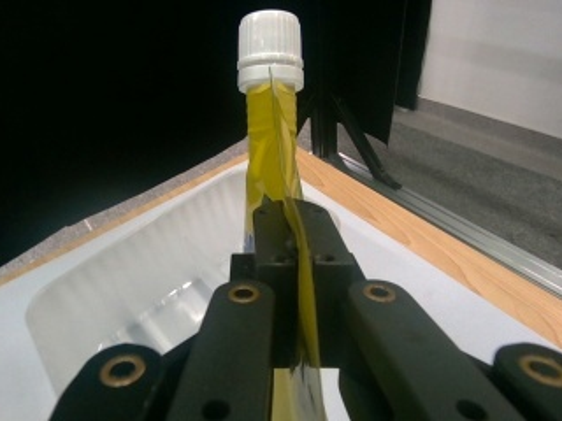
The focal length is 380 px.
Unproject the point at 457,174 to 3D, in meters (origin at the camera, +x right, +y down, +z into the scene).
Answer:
(0.657, -0.135, 1.476)

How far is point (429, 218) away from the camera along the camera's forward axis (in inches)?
51.31

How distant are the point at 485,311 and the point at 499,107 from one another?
4.830ft

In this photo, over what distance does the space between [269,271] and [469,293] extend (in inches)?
13.02

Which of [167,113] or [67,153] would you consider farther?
[167,113]

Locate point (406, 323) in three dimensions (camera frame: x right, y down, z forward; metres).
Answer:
(0.020, 0.019, 0.064)

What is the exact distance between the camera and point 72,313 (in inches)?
12.31

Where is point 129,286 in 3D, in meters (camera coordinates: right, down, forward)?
(-0.141, 0.071, 0.345)

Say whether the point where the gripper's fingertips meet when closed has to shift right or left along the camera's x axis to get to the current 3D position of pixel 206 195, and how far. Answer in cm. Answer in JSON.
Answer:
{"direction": "left", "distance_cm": 7.4}

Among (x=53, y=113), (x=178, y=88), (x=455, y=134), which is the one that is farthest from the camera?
(x=455, y=134)

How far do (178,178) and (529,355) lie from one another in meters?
1.586

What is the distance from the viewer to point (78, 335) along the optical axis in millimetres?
321

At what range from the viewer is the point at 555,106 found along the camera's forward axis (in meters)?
1.404

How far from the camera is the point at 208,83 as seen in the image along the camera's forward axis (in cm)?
131.5

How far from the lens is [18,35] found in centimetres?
90.1

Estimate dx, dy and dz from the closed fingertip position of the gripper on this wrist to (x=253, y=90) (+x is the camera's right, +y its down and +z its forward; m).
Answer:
(-0.010, -0.048, 0.018)

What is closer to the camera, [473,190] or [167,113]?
[167,113]

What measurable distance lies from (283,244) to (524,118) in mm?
1729

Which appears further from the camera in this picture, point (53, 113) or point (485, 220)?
point (485, 220)

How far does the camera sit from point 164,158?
137.9cm

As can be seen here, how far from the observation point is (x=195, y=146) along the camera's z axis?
1441 mm

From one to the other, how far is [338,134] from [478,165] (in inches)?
22.06

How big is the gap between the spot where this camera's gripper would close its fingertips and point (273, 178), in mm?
20

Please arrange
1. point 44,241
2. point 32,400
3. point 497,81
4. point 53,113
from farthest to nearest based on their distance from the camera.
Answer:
point 497,81
point 44,241
point 53,113
point 32,400

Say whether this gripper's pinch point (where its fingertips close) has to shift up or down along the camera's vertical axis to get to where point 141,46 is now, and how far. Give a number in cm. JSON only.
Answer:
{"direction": "up", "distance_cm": 49.4}

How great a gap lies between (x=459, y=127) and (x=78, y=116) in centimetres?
149.6

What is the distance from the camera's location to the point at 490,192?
1.386 m
